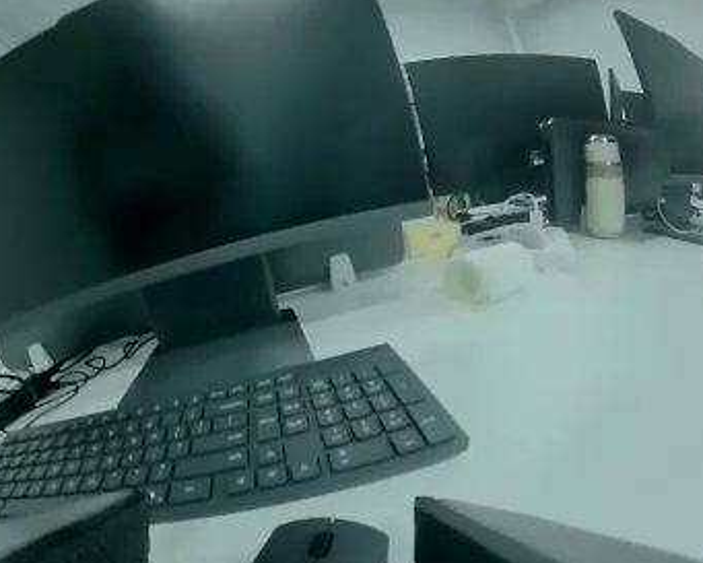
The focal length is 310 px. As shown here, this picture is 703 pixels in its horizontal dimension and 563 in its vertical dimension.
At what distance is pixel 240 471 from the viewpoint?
15.3 centimetres

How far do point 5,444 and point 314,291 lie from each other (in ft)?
1.626

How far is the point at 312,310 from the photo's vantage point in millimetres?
460

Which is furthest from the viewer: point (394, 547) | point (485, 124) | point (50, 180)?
point (485, 124)

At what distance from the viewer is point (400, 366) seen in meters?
0.246

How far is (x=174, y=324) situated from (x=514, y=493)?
38.7 centimetres

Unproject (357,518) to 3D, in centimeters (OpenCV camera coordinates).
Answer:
(0.9, 11.9, 13.2)

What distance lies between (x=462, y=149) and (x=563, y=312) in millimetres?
622

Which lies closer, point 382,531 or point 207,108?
point 382,531

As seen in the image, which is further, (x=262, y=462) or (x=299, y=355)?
(x=299, y=355)

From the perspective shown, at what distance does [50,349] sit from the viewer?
38.8 centimetres

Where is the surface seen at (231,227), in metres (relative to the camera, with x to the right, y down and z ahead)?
(-0.113, -0.055, 0.291)

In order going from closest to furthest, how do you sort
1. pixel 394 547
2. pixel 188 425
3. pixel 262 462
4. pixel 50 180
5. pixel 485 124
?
pixel 394 547
pixel 262 462
pixel 188 425
pixel 50 180
pixel 485 124

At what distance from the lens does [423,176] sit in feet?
1.123

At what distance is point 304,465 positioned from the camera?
0.157 metres

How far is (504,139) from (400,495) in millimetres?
927

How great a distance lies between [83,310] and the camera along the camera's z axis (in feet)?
1.352

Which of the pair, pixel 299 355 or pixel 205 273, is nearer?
pixel 299 355

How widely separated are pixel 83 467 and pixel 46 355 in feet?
1.357

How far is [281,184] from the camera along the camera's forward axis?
0.300m

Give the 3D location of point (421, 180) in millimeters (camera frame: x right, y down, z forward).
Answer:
(76, -107, 342)

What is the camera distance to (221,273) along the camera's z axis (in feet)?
1.187

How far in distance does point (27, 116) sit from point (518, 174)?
3.316 ft
